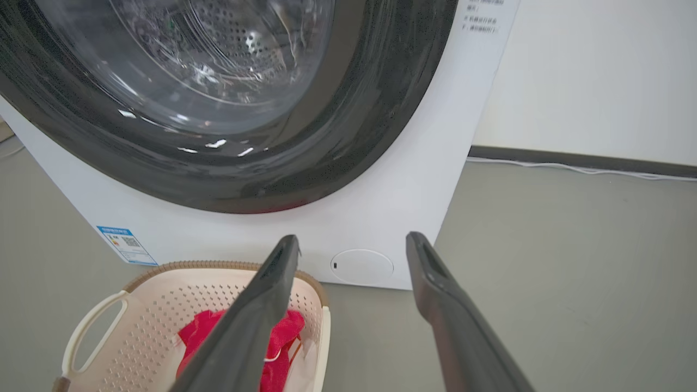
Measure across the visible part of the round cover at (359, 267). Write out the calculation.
Physical span ~ 11.5 cm
Opposite edges: (331, 267), (393, 267)
Span in the image = 393 - 331 = 62 px
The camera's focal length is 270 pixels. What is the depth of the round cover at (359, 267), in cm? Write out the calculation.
Depth = focal length * physical span / span in the image = 270 * 11.5 / 62 = 50.1 cm
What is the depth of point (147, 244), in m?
0.498
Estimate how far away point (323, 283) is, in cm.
55.6
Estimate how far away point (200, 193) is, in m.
0.360
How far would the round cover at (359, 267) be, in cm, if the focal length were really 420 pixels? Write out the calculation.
Depth = focal length * physical span / span in the image = 420 * 11.5 / 62 = 77.9 cm
